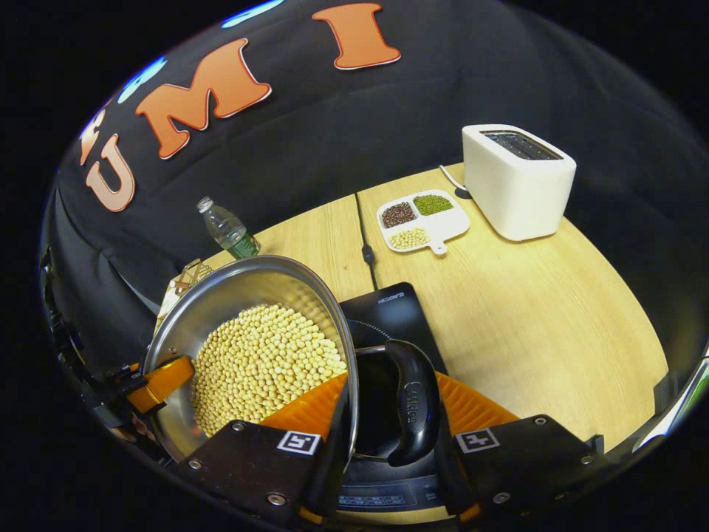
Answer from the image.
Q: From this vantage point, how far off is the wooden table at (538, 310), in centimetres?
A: 19.2 cm.
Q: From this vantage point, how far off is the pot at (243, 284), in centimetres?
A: 21.1 cm.
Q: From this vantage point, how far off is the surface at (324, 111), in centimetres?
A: 38.0 cm.
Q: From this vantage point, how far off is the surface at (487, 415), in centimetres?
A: 6.9 cm.
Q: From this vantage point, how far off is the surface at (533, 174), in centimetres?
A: 17.2 cm.
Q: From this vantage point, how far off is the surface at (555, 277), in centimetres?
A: 20.8 cm.
